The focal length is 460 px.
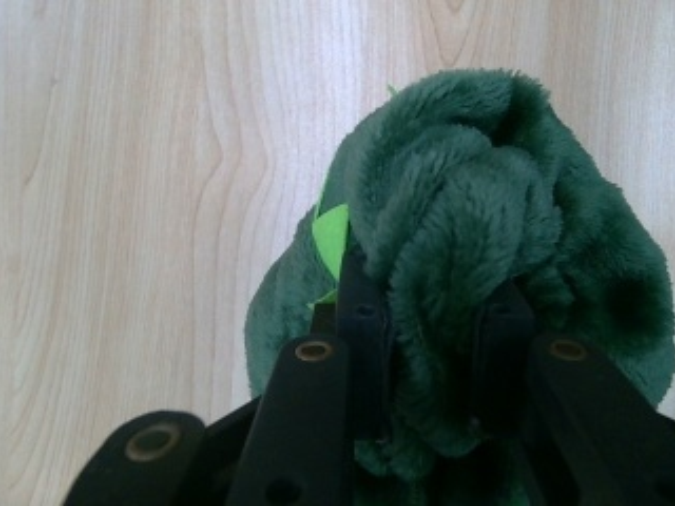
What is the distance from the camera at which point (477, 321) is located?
0.258ft

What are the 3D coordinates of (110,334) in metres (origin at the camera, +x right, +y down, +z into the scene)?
(-0.123, 0.044, 0.257)

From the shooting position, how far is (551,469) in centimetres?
6.3

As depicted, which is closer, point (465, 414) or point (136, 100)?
point (465, 414)

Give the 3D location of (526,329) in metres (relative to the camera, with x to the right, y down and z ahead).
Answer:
(0.031, 0.013, 0.074)

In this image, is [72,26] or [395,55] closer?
[395,55]

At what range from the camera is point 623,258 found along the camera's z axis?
88mm

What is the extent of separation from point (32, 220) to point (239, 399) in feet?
0.49

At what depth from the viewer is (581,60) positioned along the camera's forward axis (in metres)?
0.22

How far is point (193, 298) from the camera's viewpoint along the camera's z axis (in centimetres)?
25.1

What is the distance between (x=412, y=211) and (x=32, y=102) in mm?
263

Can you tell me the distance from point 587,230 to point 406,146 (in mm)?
41

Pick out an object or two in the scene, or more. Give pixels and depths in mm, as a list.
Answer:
- plush (469, 243): 78 mm

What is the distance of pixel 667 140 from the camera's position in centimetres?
21.7

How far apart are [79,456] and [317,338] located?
253 mm

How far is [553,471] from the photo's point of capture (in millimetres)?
63

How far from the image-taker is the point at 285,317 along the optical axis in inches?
4.59

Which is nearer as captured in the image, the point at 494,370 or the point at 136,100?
the point at 494,370
